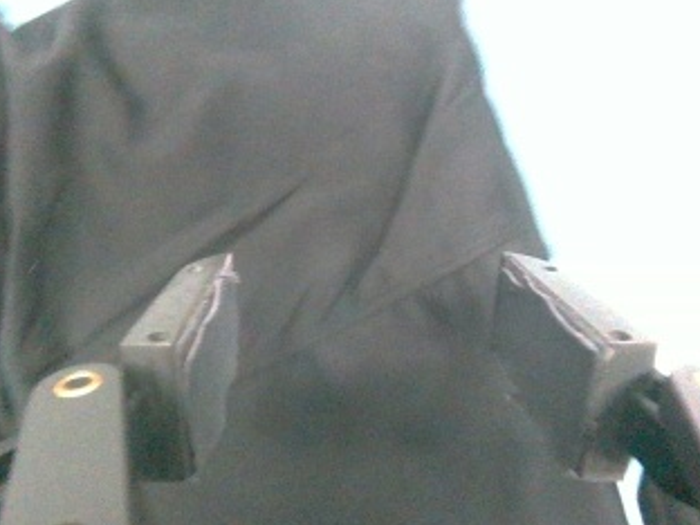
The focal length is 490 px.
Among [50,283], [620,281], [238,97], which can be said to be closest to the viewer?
[50,283]

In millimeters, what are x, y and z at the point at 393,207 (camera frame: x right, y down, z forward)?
(15, -20, 176)

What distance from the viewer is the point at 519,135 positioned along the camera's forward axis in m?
0.193

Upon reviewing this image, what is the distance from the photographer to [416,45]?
0.186 m

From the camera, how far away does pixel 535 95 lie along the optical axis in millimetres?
197

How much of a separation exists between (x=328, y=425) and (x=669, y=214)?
6.22 inches

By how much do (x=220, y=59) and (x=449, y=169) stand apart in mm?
92

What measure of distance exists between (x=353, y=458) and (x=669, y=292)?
0.455 ft

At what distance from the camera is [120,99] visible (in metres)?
0.164

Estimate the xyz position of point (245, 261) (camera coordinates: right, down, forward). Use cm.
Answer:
(-3.6, 0.0, 16.4)

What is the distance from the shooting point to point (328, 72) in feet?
0.585

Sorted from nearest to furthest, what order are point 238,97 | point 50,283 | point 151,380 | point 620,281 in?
point 151,380, point 50,283, point 238,97, point 620,281

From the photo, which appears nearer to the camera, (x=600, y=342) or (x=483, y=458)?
(x=600, y=342)

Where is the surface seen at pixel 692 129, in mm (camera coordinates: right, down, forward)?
(140, -55, 208)

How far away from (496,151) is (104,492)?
175mm

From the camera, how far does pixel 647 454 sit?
7.0 centimetres

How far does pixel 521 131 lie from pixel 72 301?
17.5 centimetres

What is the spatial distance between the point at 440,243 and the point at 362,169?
0.039m

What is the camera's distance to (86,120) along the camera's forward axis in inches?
6.33

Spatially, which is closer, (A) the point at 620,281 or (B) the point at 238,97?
(B) the point at 238,97

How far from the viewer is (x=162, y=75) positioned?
0.549 ft

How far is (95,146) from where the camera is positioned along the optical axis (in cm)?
16.0

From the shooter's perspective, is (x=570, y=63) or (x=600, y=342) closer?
(x=600, y=342)
